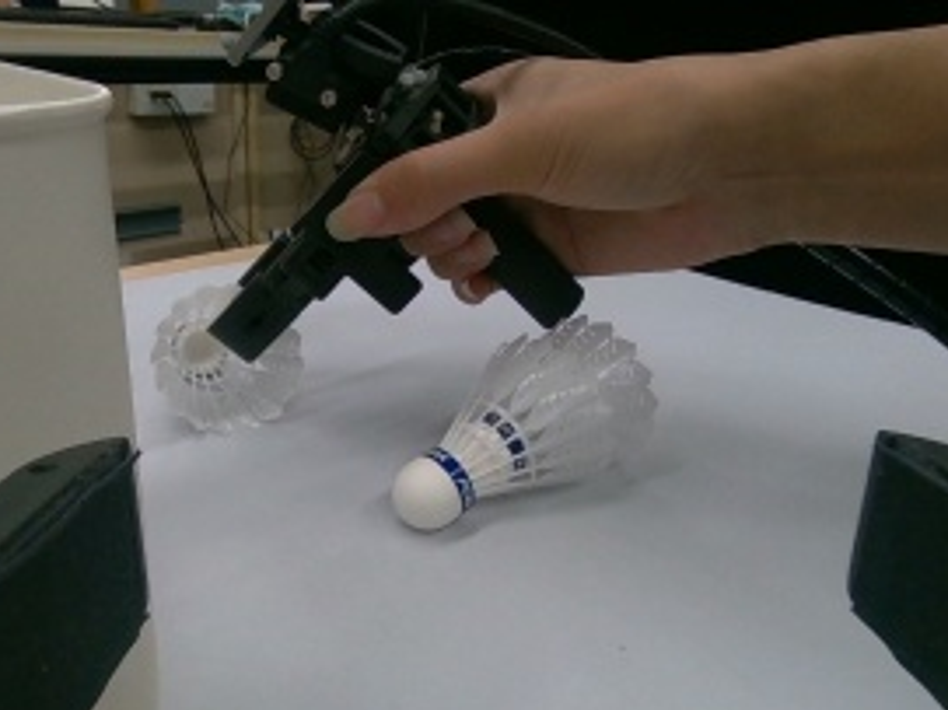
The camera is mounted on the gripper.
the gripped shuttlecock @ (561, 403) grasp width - 5 centimetres
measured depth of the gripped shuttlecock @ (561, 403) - 29 centimetres
